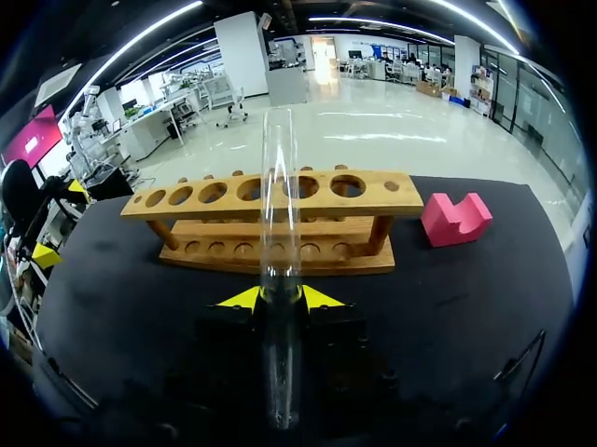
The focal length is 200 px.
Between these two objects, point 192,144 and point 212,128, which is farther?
point 212,128

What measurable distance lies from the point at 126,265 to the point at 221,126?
327.9 centimetres

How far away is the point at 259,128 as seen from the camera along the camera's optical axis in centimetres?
256.0

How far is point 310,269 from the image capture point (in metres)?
0.16

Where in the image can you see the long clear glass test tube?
[281,186]

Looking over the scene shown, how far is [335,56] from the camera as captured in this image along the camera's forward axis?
4.26m

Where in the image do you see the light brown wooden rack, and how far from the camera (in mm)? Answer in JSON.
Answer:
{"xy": [368, 204], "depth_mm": 102}

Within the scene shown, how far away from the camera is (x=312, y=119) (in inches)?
100.84

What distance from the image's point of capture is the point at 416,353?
0.324ft

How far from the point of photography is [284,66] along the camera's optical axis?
9.926ft

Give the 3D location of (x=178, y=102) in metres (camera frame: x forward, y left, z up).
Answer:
(2.865, 2.045, 2.163)

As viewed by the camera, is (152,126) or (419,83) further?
(419,83)

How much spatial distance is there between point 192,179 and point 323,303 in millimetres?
2102

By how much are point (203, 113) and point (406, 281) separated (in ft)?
15.83

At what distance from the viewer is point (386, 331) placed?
119 millimetres

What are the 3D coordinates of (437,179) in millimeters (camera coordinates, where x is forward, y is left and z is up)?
(229, -225, 56)

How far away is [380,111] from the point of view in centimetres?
264.7

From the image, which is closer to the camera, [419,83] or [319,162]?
[319,162]

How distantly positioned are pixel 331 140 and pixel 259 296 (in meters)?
2.23
